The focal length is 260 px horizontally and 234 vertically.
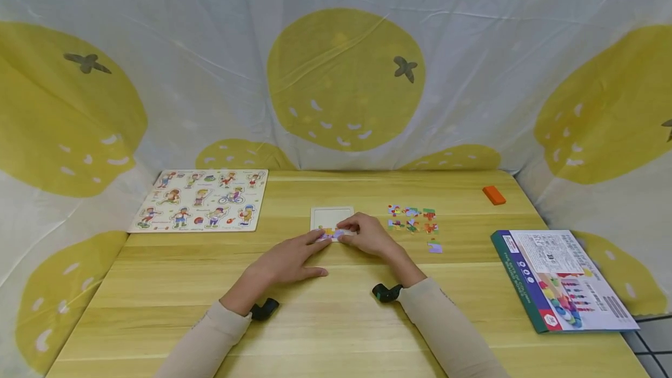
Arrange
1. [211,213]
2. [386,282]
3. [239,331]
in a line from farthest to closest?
[211,213] → [386,282] → [239,331]

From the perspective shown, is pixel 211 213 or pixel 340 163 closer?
pixel 211 213

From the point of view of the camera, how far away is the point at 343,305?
1.599 ft

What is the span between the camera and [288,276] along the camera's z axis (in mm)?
463

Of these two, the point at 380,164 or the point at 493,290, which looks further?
the point at 380,164

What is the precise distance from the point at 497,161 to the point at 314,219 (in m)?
0.542

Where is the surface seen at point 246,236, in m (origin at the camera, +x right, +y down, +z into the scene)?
(-0.211, 0.124, 0.604)

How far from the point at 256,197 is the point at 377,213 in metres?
0.318

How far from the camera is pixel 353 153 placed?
67.6 centimetres

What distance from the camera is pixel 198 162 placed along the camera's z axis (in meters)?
0.715

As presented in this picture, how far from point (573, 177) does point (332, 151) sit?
22.35 inches

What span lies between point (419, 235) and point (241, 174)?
0.512m

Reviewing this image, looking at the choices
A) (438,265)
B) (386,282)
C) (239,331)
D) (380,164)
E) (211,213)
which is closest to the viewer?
(239,331)

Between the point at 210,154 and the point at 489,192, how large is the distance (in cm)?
75.9

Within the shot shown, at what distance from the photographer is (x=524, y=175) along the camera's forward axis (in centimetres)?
72.5

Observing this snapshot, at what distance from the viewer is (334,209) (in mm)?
654

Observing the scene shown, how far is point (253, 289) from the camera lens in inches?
16.70

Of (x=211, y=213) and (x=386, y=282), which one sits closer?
(x=386, y=282)

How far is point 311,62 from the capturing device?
0.491 m

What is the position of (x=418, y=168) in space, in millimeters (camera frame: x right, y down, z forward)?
(244, -65, 747)

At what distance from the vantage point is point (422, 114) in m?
0.568

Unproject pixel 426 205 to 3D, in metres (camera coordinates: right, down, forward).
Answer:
(0.239, 0.047, 0.666)

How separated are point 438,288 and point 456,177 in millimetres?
400
